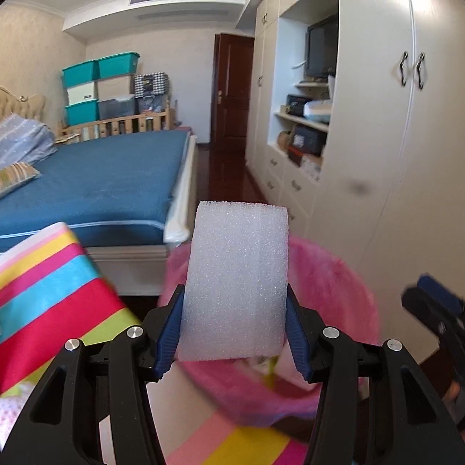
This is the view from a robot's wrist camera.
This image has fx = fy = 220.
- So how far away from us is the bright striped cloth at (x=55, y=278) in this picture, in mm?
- 226 mm.
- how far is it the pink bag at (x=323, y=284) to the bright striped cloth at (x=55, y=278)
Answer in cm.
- 37.6 cm.
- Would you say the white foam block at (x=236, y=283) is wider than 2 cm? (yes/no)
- Yes.
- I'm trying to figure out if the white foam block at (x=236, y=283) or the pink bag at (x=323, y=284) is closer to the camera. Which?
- The white foam block.
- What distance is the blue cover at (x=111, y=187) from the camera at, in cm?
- 75.9 cm.
